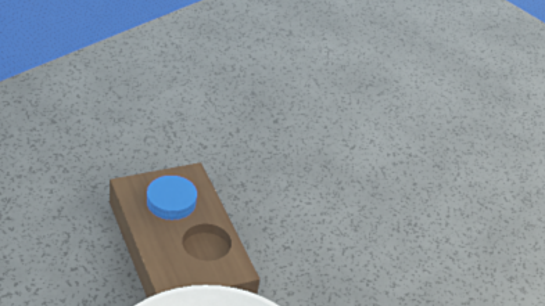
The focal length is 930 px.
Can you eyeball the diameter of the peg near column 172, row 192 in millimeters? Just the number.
35
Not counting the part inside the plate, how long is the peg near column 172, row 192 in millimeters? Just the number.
9
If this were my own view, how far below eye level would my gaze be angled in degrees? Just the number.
42
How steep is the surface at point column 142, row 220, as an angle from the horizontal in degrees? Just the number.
0
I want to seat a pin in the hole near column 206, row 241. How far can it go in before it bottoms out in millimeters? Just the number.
10
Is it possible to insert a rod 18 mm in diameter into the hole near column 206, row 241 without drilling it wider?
yes
